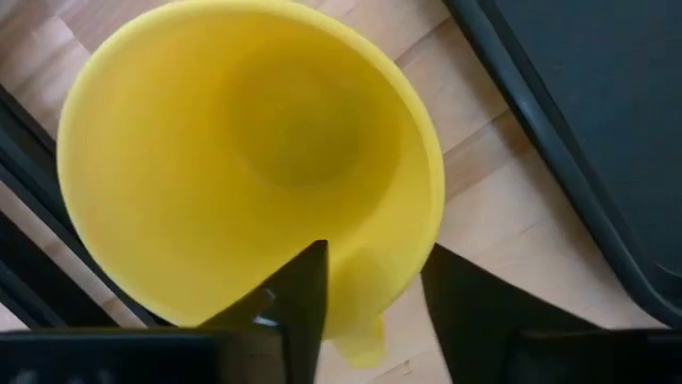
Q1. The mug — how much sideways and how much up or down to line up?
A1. 5.5cm left; 1.6cm up

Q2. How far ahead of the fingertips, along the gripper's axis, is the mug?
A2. 5.9cm

